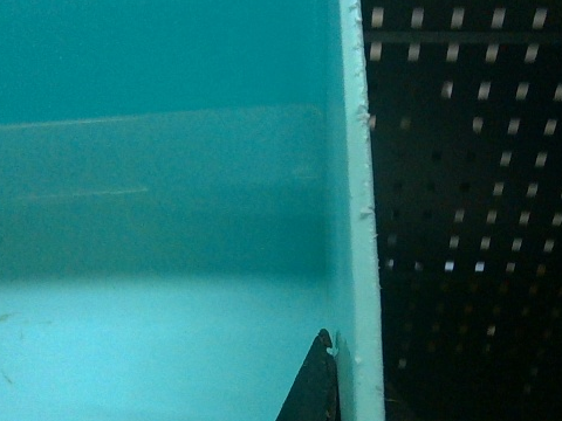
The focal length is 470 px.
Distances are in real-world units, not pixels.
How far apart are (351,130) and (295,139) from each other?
0.339ft

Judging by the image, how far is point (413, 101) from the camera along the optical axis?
501 millimetres

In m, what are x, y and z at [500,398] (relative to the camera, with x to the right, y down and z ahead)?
(0.341, 0.292, 0.696)

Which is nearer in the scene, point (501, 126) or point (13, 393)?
point (13, 393)

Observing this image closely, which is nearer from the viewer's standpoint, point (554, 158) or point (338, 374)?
point (338, 374)

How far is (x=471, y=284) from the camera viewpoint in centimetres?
60.5

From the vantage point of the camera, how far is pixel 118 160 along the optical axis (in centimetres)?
19.0

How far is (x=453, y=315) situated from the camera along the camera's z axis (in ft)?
2.073

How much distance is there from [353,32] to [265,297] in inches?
4.37

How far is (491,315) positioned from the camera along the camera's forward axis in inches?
24.62

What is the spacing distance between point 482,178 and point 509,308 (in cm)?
20.4

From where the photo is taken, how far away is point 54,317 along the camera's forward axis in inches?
7.00

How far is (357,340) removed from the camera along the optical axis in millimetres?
69

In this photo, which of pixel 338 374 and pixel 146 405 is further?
pixel 146 405

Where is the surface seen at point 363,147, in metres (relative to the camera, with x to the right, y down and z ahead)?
(0.012, -0.009, 0.068)

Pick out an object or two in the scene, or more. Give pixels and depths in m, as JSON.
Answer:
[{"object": "tub", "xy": [122, 304], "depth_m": 0.174}]

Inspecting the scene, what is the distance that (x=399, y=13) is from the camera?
0.462 meters

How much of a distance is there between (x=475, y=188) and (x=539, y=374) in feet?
1.103
